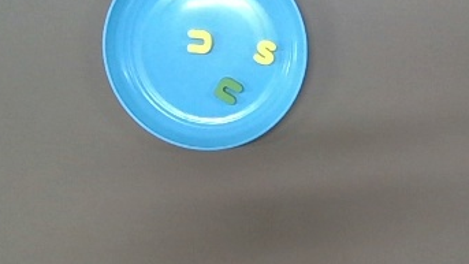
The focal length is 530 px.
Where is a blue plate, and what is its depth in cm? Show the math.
Position in the image: (204, 37)
Edges: (103, 47), (306, 47)
Apparent span = 306 - 103 = 203 px
True span ≈ 19.7 cm
Depth = focal length * true span / apparent span = 530 * 19.7 / 203 = 51.4 cm
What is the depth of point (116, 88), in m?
0.516
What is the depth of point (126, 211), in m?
0.562
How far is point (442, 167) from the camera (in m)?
0.556
